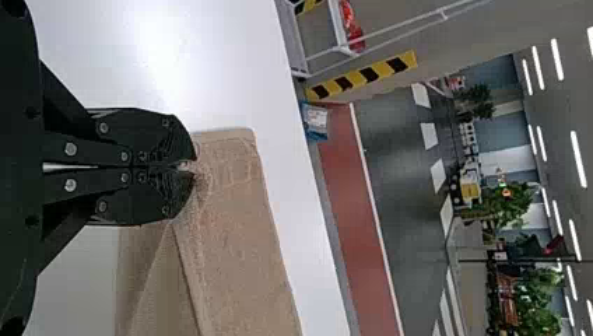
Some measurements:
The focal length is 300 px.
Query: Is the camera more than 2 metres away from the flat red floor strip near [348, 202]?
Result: yes
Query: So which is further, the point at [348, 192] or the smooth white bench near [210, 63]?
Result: the point at [348, 192]
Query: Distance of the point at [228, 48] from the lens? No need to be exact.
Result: 0.4 metres
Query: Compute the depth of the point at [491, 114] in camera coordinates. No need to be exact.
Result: 12.6 metres
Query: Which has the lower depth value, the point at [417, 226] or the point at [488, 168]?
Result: the point at [417, 226]
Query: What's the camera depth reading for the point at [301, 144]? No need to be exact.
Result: 0.5 metres
